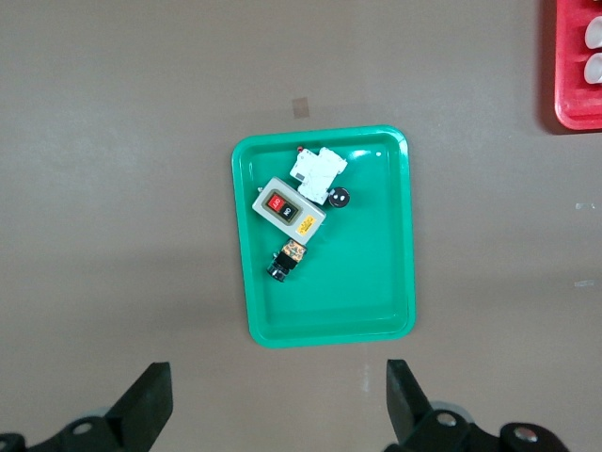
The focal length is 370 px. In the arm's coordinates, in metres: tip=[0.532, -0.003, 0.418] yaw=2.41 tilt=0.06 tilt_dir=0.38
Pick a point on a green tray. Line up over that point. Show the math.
Green tray: at (348, 292)
Where the gripper would land: (303, 236)
Error right in the picture: about 0.069 m
Error up in the picture: about -0.101 m
Picture right, in the arm's axes = (cos(yaw), sin(yaw)) = (cos(2.41), sin(2.41)) = (-0.744, 0.668)
Picture up, in the arm's axes = (-sin(yaw), cos(yaw)) = (-0.668, -0.744)
Move = error right * picture right + error up * picture up = 0.069 * (-0.744, 0.668) + (-0.101) * (-0.668, -0.744) = (0.016, 0.121) m
Goal = tip + move = (0.532, -0.003) + (0.016, 0.121) = (0.548, 0.118) m
Length of the move = sqrt(0.016^2 + 0.121^2) = 0.122 m
Lined up to begin with (within 0.02 m)? 0.122 >= 0.02, so no
